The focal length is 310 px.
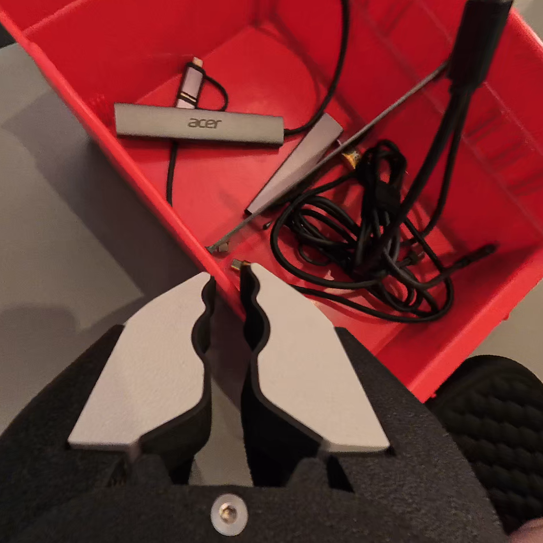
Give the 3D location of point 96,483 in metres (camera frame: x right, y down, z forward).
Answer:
(-0.031, 0.038, 0.050)

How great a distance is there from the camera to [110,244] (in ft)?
0.69

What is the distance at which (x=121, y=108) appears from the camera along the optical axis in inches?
8.09

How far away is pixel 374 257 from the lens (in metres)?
0.21

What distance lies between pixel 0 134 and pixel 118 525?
269mm

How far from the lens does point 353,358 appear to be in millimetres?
86

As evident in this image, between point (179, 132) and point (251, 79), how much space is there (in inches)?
3.17

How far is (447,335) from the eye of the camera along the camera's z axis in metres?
0.21

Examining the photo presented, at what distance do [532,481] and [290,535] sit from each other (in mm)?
297

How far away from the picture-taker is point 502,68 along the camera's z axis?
19.4 centimetres

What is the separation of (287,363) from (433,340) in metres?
0.17

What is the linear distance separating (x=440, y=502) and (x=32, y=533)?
66 mm

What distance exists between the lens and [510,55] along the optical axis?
0.19 m

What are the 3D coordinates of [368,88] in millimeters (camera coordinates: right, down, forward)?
(69, -134, 255)

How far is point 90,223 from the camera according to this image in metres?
0.21

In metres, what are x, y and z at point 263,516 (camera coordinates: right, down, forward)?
(-0.002, 0.039, 0.047)

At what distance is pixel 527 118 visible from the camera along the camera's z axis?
199mm
